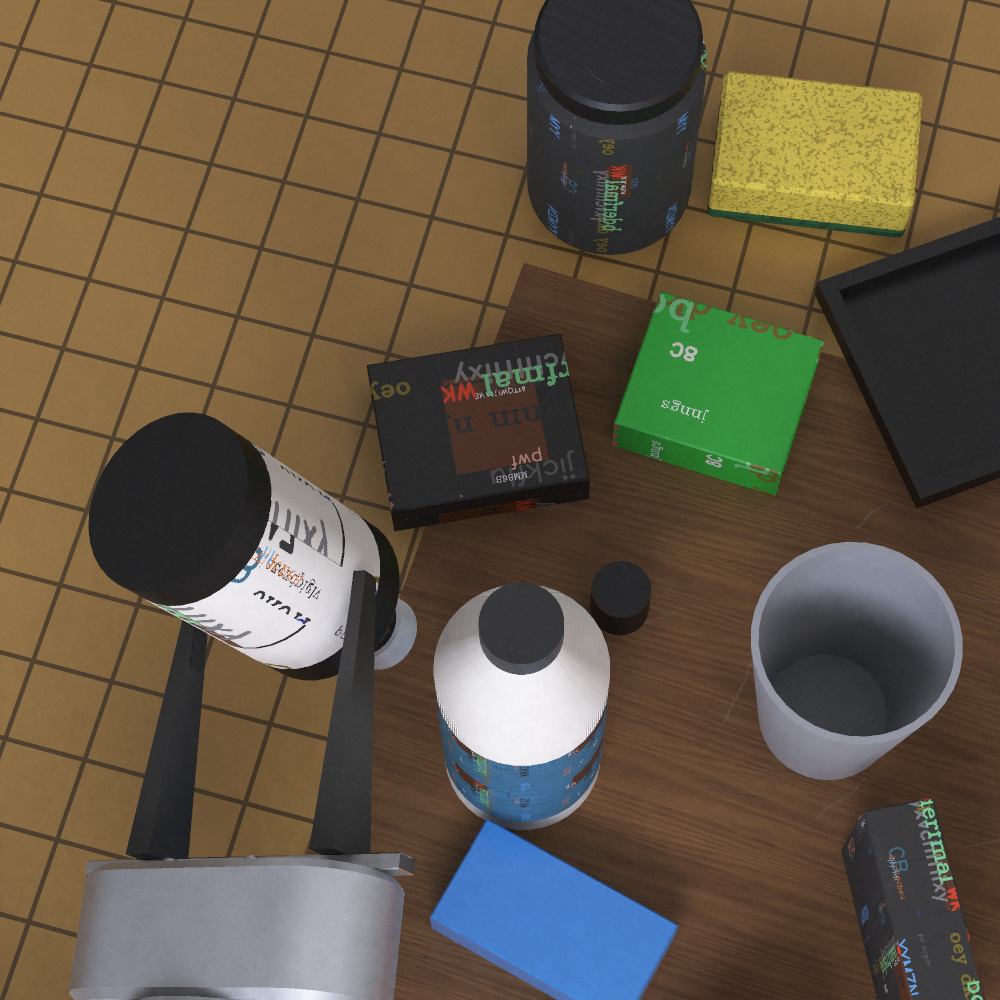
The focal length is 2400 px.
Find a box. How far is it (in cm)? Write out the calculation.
Pixel: (717, 393)
Edges: (634, 367), (800, 418)
Span in the image = sqrt((800 - 634)**2 + (418 - 367)**2) = 174 px
Real span ~ 7.4 cm
Depth = focal length * real span / span in the image = 2400 * 7.4 / 174 = 102.1 cm
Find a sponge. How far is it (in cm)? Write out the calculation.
Pixel: (815, 154)
Edges: (715, 143), (916, 165)
Span in the image = sqrt((916 - 715)**2 + (165 - 143)**2) = 202 px
Real span ~ 8.9 cm
Depth = focal length * real span / span in the image = 2400 * 8.9 / 202 = 105.7 cm
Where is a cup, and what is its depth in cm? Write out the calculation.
Pixel: (850, 656)
Edges: (759, 717), (936, 581)
Span in the image = sqrt((936 - 759)**2 + (717 - 581)**2) = 223 px
Real span ~ 9.1 cm
Depth = focal length * real span / span in the image = 2400 * 9.1 / 223 = 97.9 cm
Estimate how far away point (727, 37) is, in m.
1.126
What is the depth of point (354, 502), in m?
1.046
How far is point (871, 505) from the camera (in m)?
1.042
